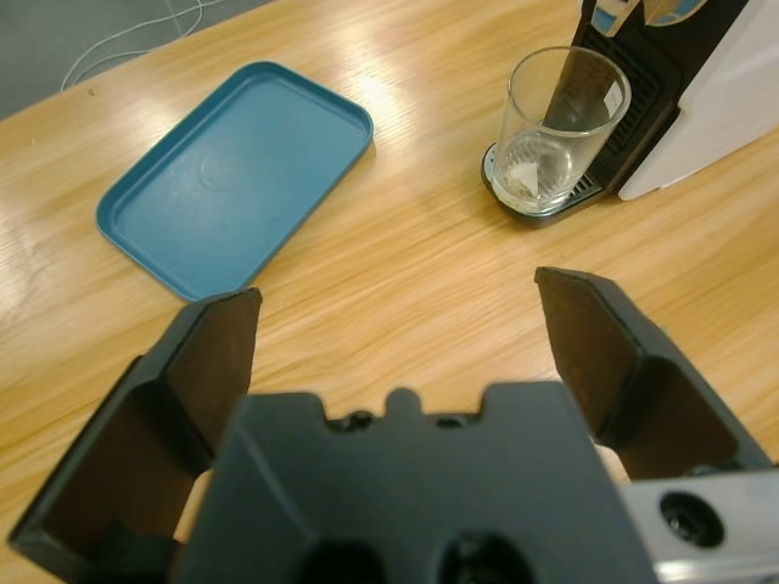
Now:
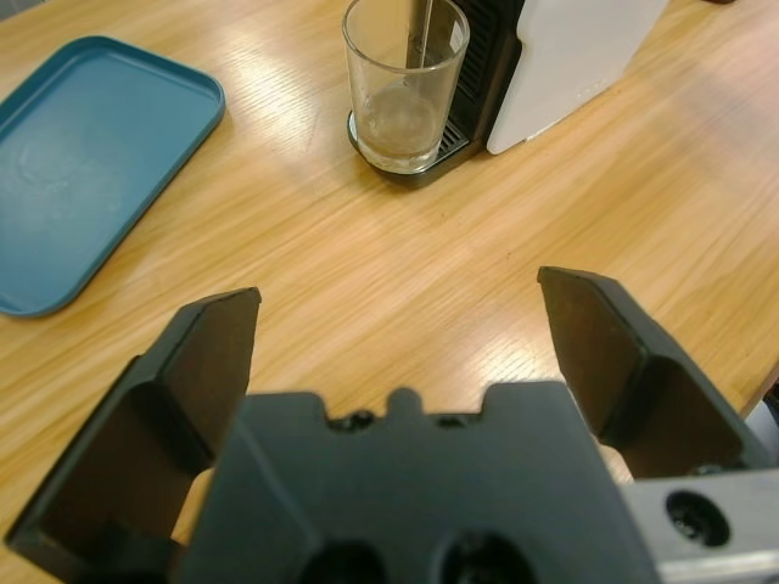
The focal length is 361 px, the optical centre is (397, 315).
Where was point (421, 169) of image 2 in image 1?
[548, 212]
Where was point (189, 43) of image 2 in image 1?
[344, 73]
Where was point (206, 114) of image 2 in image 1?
[355, 144]
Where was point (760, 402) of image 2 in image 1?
out of view
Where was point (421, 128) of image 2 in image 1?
[557, 177]
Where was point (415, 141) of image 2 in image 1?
[548, 188]
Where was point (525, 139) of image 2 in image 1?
[659, 187]
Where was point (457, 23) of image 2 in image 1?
[616, 84]
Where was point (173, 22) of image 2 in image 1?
[332, 52]
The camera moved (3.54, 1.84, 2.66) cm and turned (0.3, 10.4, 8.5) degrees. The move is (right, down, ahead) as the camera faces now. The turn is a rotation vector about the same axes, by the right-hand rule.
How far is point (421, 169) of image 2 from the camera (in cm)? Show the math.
Match in image 1: (548, 212)
Lens distortion: small
With the camera's turn undone = (548, 212) rotated by (-0.3, -10.4, -8.5) degrees = (460, 204)
Disparity in x = 460 − 421 = 39 px
Pixels from centre = 460 − 397 = 63 px
Depth = (focal length × move right − pixels from centre × move ahead) ÷ disparity = (361 × 3.54 − 63 × 2.66) ÷ 39 = (1277.94 − 167.58) ÷ 39 = 1110.36 ÷ 39 = 28.5 cm
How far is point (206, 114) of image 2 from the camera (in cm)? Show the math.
Match in image 1: (355, 144)
Lens distortion: small
With the camera's turn undone = (355, 144) rotated by (-0.3, -10.4, -8.5) degrees = (261, 152)
Disparity in x = 261 − 206 = 55 px
Pixels from centre = 261 − 397 = -136 px
Depth = (focal length × move right − pixels from centre × move ahead) ÷ disparity = (361 × 3.54 − (-136) × 2.66) ÷ 55 = (1277.94 − (-361.76)) ÷ 55 = 1639.7 ÷ 55 = 29.8 cm
